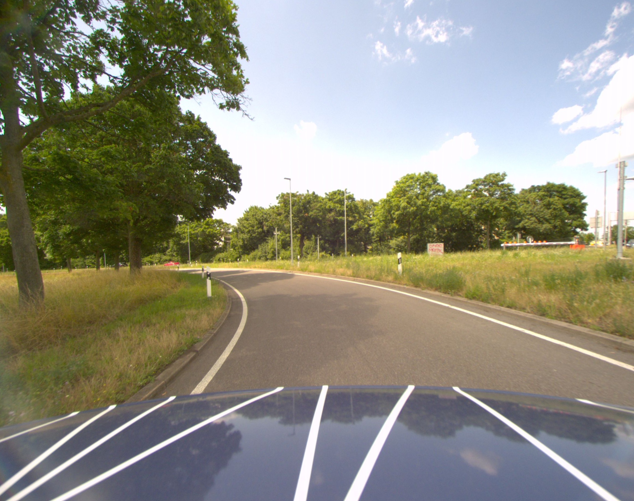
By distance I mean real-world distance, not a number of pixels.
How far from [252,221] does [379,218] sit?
27.1 meters

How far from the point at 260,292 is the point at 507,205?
36.0 m

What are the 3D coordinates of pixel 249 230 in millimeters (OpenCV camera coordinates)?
(-13884, -3940, 52923)

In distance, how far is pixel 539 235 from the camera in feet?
133

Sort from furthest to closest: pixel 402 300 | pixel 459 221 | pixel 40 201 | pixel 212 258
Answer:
pixel 212 258
pixel 459 221
pixel 40 201
pixel 402 300

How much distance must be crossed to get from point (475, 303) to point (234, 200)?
16084 millimetres

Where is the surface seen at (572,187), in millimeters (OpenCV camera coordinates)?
(45975, -11224, 44531)

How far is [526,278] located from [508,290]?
1.59 m

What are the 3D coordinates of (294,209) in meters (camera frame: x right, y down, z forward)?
(-2.32, -4.30, 27.25)

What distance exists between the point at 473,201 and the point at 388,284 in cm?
3587

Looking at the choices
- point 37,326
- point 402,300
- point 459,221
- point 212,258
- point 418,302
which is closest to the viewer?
point 37,326

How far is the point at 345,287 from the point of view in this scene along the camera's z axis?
38.8 feet

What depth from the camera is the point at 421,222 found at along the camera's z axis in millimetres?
37370

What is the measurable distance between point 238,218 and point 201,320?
54.4m

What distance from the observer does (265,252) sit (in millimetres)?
50485

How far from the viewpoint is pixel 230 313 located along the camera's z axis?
8024 millimetres

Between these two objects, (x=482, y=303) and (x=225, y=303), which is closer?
(x=482, y=303)

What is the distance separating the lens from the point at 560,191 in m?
47.0

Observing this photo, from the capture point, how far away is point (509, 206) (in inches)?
1312

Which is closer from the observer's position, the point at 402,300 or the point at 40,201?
the point at 402,300

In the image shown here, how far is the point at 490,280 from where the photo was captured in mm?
7774

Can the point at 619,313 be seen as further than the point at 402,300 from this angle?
No

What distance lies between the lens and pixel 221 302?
921cm
